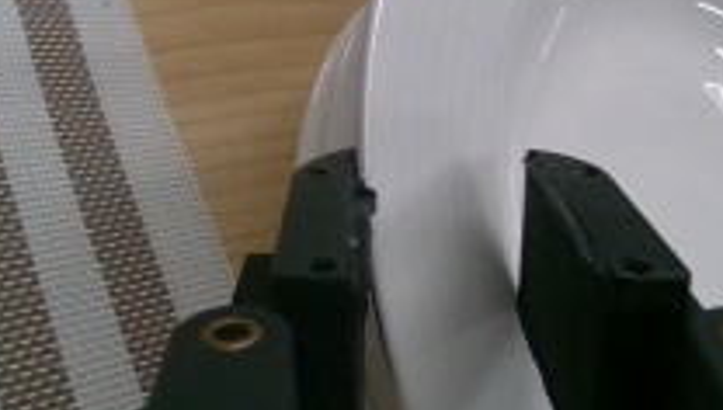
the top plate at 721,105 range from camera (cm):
19
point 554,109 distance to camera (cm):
16
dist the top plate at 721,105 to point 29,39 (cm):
17
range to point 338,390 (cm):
8
